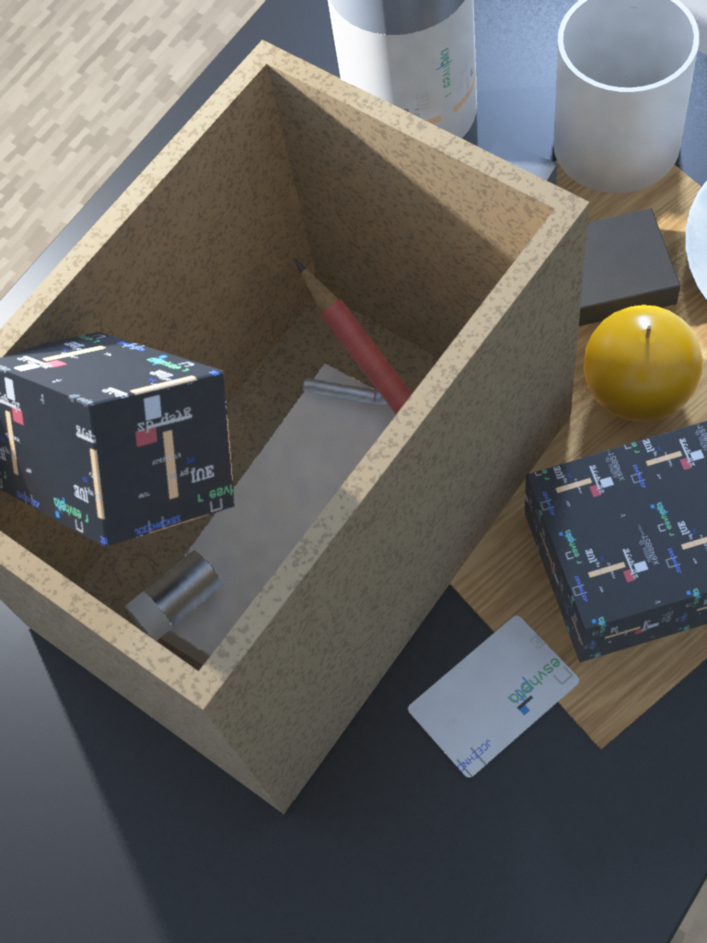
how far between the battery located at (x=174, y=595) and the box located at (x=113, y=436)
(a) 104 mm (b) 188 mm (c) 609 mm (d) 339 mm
(b)
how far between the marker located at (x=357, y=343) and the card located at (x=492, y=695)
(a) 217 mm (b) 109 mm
(a)
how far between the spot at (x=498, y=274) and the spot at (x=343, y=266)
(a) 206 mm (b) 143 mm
(b)
